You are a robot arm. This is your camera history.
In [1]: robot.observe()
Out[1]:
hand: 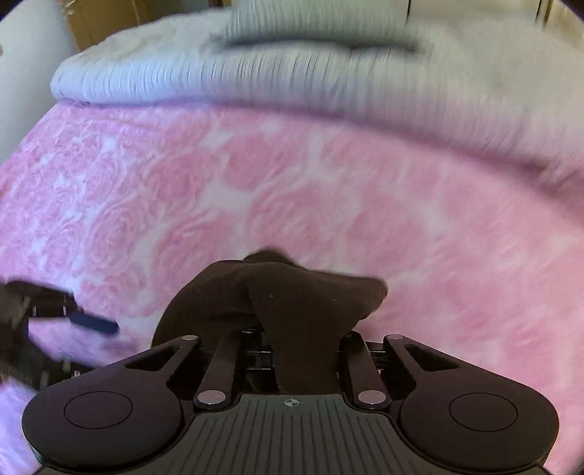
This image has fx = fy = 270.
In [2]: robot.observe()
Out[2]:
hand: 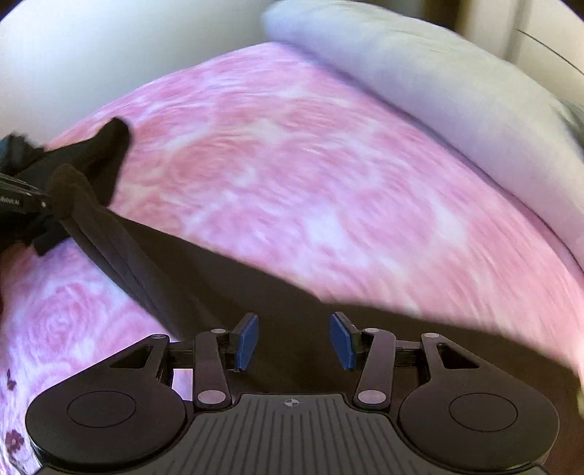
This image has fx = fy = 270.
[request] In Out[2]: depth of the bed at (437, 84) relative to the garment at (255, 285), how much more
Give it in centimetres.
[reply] ~6.4cm
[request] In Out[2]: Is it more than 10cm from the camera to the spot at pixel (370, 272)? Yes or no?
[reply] yes
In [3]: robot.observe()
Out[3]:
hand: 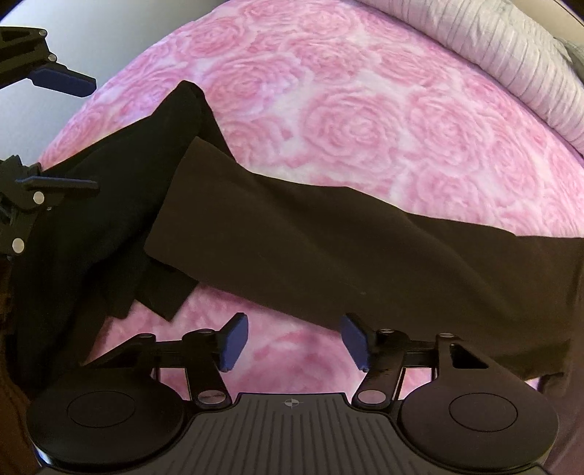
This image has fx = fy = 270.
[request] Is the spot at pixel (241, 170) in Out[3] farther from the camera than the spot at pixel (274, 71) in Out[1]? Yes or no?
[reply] no
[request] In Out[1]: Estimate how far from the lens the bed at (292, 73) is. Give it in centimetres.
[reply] ~37.5cm
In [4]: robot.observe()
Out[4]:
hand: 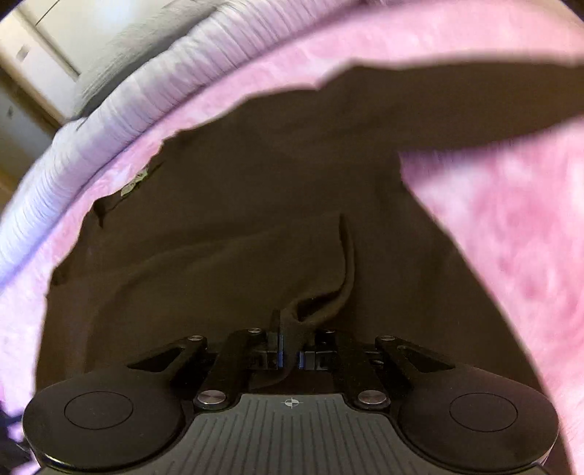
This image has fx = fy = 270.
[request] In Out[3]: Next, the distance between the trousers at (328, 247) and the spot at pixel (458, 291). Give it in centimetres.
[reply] ~12.9cm
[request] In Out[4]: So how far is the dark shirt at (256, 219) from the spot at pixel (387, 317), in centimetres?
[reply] ~11.5cm
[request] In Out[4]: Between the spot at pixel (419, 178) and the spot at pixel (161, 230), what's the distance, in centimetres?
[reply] ~22.5cm
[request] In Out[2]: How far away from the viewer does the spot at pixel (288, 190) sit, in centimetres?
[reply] ~30.8cm
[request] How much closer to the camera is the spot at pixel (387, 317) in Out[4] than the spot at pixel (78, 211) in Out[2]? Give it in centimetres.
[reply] 10.2cm
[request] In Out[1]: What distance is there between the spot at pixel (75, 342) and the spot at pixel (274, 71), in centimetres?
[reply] ~49.9cm
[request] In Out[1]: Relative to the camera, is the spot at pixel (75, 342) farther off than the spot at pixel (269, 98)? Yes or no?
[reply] no
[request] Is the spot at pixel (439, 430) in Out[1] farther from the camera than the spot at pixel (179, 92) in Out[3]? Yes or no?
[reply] no
